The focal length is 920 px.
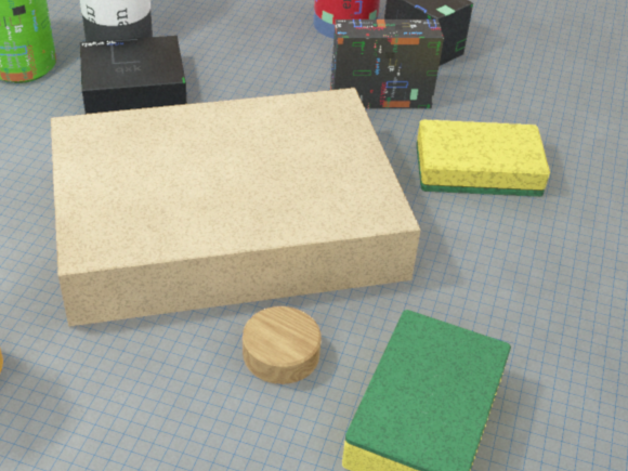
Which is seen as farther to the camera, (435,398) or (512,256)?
(512,256)

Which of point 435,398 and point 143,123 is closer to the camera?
point 435,398

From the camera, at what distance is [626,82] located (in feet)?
2.701

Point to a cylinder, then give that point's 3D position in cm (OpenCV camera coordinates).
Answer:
[282, 344], at (-1.9, 6.7, 55.7)

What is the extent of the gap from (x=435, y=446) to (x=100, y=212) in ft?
0.856

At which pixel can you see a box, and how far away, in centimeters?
(388, 61), 74.3 centimeters

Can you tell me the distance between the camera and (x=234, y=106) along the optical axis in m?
0.686

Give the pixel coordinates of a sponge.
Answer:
(481,158)

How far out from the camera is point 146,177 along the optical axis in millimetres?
622

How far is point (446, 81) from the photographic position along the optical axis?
811 mm

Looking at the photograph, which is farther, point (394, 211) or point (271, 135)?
point (271, 135)

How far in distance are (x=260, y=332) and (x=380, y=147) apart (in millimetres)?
175

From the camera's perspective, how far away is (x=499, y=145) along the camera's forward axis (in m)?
0.706

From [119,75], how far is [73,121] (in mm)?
96

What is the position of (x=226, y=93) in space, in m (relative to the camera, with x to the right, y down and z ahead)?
(-0.075, -0.121, 0.782)

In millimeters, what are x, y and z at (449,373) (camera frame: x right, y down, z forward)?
(79, 80, 535)

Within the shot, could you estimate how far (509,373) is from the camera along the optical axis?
0.577 metres

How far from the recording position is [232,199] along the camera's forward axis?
609 mm

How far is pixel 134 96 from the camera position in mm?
741

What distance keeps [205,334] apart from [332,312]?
0.086 meters
